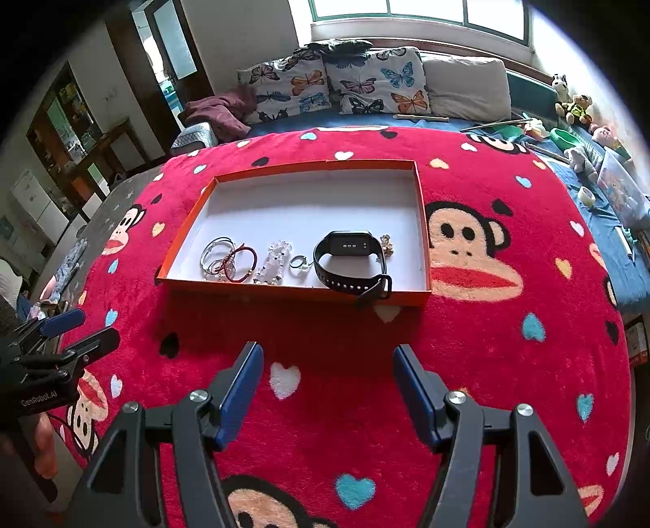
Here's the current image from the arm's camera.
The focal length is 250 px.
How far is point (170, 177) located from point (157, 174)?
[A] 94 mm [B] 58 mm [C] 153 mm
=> A
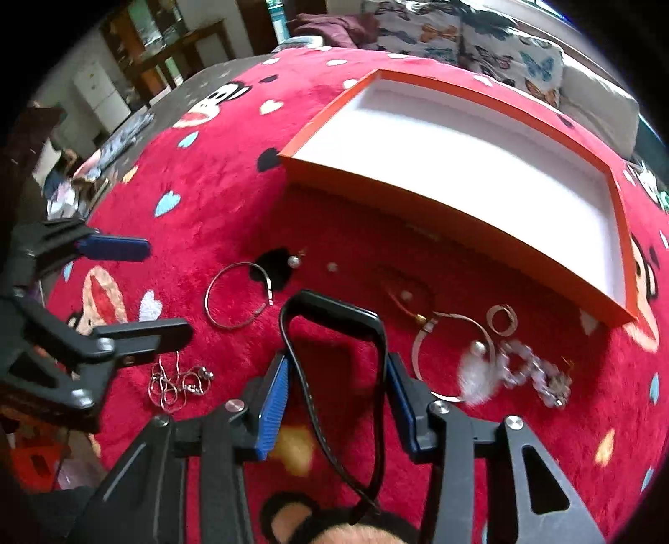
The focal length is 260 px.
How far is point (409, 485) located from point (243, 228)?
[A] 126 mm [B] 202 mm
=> B
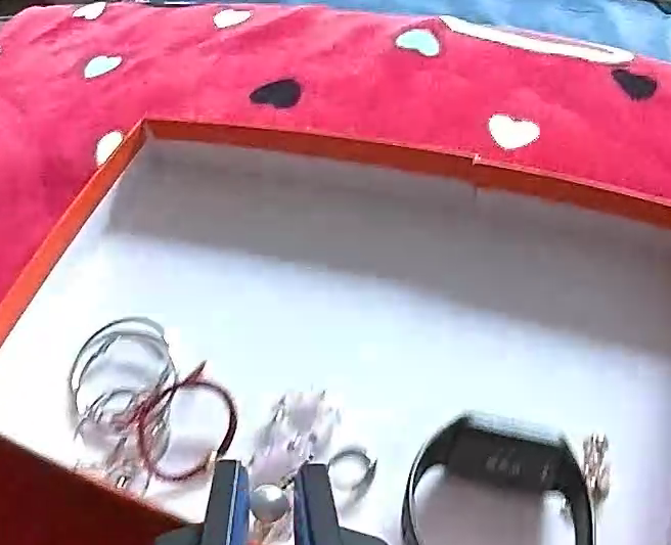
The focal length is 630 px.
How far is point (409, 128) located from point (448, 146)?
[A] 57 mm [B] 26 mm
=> B
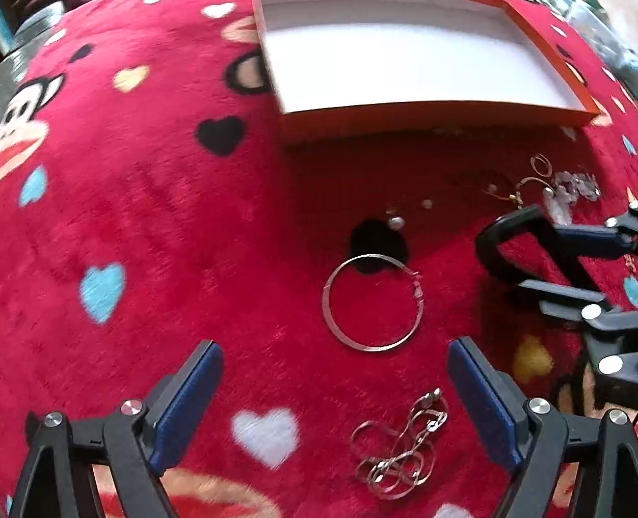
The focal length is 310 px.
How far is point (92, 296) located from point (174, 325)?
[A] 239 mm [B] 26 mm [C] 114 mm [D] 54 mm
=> D
